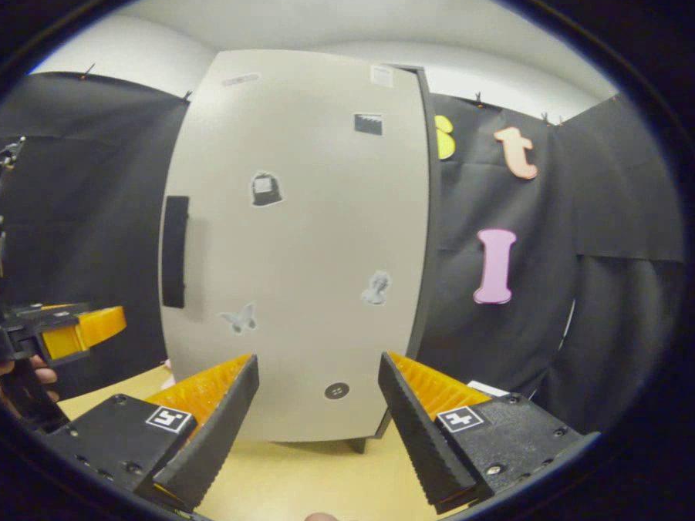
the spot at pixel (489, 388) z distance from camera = 49.8 centimetres
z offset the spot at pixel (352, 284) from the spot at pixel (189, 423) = 22.9 centimetres
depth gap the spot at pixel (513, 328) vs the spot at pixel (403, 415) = 56.8 centimetres
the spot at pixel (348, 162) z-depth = 26.5 centimetres
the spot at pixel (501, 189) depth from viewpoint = 75.0 centimetres
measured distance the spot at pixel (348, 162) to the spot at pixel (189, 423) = 29.3 centimetres
